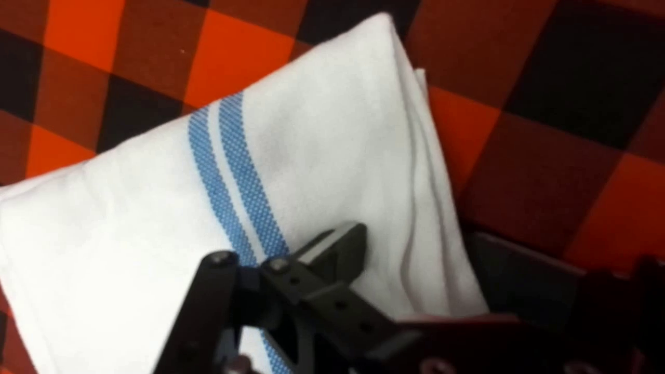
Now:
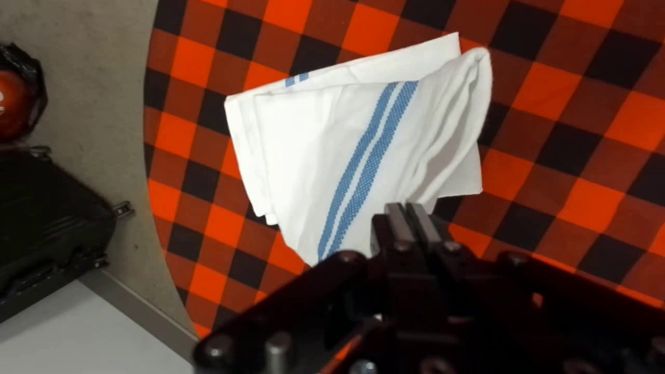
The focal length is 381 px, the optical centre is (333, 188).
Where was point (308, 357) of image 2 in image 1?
on the gripper
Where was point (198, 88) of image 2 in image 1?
out of view
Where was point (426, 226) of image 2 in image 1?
on the gripper
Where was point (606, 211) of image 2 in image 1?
out of view
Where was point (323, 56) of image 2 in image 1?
[152, 120]
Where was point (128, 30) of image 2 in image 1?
hidden
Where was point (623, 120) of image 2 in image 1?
out of view
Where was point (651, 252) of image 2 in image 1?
out of view
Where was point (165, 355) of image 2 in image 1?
out of view
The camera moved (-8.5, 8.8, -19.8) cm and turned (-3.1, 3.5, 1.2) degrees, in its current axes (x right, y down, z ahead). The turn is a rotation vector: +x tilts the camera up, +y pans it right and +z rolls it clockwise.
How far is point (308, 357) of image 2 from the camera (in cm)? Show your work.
In image 1: it moves with the camera, so can't triangulate
Depth by eye ≈ 9.8 cm
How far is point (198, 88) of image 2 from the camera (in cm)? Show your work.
In image 1: out of view, so can't triangulate
Depth by eye ≈ 40.2 cm
